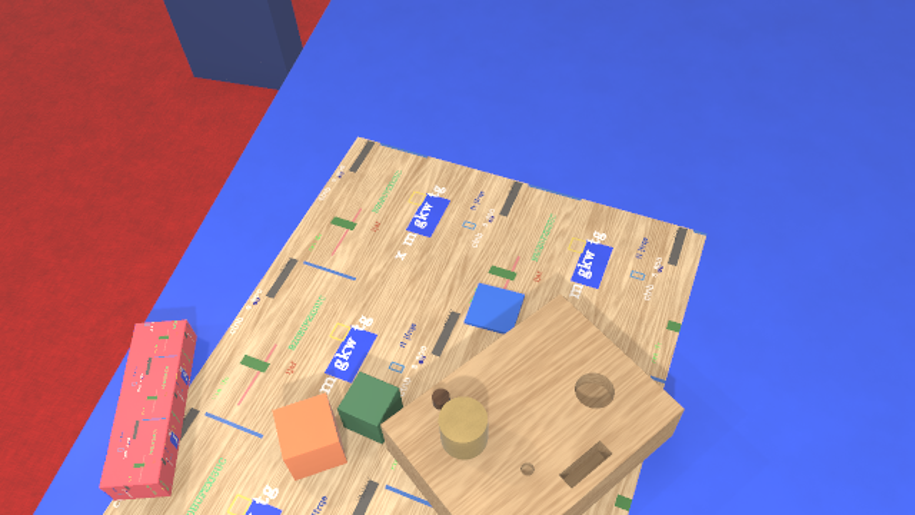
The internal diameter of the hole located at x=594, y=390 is 34 millimetres.
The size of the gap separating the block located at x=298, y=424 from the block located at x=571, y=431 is 37 millimetres.
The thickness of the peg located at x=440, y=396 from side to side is 15 millimetres.
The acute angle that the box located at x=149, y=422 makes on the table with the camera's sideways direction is 86 deg.
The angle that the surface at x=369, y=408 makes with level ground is 0 deg.
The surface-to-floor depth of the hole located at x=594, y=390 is 19 millimetres.
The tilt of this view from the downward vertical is 36 deg.
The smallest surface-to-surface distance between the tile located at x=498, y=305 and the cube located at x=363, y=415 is 106 millimetres.
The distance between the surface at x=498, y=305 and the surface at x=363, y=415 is 184 millimetres.
